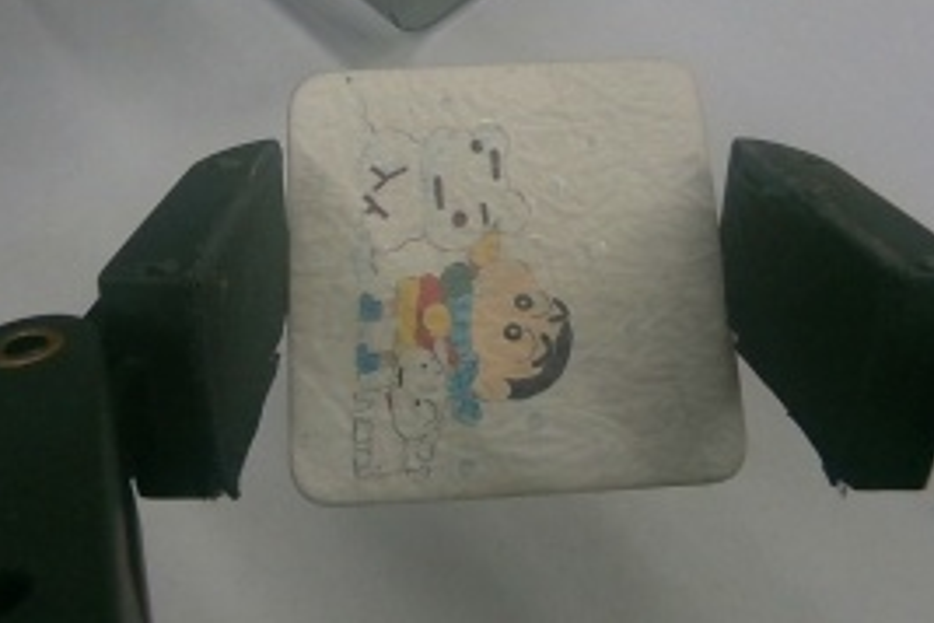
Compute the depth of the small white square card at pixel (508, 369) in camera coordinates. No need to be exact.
9 cm
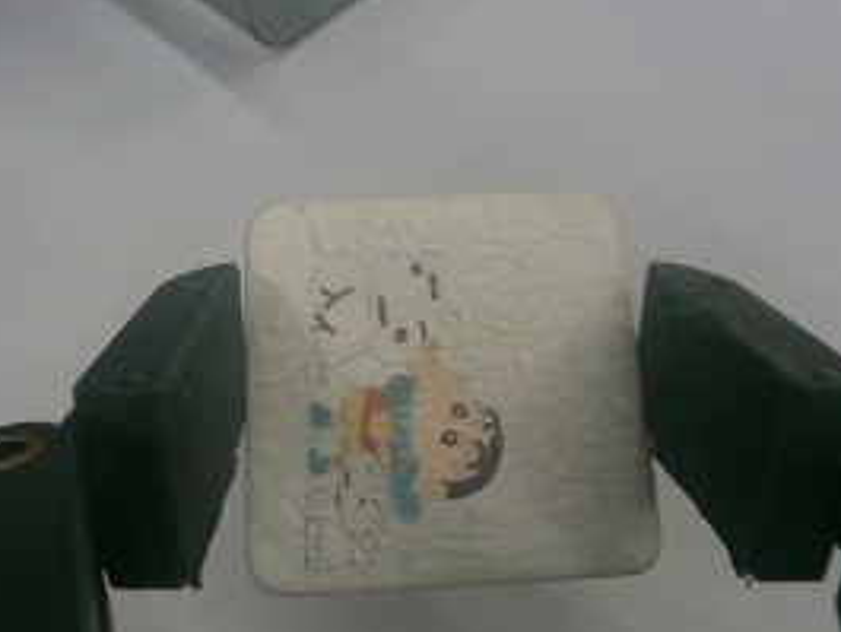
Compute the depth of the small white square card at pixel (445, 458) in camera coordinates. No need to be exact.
9 cm
